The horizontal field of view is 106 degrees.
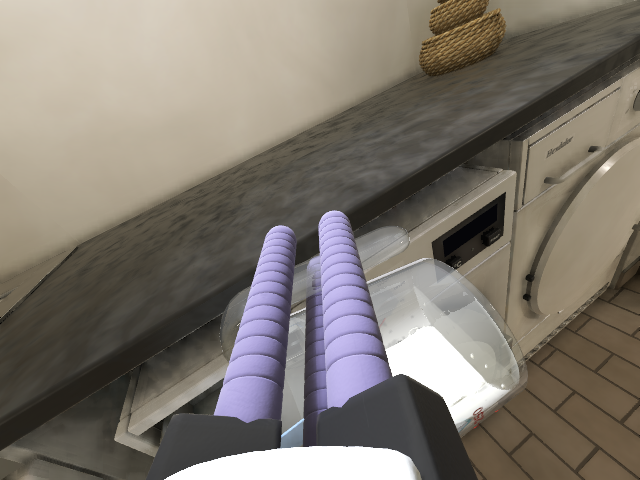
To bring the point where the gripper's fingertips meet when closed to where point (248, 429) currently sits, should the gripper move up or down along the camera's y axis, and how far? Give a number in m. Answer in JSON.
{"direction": "down", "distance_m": 0.043}

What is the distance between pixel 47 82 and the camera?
55.6 cm

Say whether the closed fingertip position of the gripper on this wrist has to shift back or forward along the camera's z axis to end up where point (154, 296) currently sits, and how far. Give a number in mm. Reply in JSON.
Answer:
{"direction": "forward", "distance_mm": 139}

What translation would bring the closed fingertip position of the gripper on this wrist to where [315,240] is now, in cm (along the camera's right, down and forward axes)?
(0.0, 0.2, 12.7)

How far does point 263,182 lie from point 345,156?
17.8 centimetres

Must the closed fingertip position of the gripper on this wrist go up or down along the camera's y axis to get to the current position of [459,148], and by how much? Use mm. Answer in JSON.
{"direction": "up", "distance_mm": 115}

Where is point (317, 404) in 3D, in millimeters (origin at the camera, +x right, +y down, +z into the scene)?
(-1, 52, 77)

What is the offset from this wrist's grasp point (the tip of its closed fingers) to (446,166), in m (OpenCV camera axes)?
(0.166, -0.093, 0.167)

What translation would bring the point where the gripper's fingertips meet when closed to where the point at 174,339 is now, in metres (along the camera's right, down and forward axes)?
(-0.142, 0.101, 0.101)

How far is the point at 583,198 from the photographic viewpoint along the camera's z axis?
49.2 centimetres

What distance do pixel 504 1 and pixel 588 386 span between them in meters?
1.262

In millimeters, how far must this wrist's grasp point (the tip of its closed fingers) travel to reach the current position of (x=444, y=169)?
251

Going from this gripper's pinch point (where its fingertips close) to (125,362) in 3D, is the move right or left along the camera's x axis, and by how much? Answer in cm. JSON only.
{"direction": "left", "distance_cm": 18.1}

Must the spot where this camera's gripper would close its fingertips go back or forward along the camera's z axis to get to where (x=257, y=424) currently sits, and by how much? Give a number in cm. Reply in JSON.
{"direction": "back", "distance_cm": 8.6}

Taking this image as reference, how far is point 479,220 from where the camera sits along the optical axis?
0.357m

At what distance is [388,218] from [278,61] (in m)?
0.658

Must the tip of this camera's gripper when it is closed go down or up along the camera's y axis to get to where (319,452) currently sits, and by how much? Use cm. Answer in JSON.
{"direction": "down", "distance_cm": 3.1}

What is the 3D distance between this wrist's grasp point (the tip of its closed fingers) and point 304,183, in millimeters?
278

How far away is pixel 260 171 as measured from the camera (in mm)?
589

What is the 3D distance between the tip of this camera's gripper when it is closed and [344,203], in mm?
160
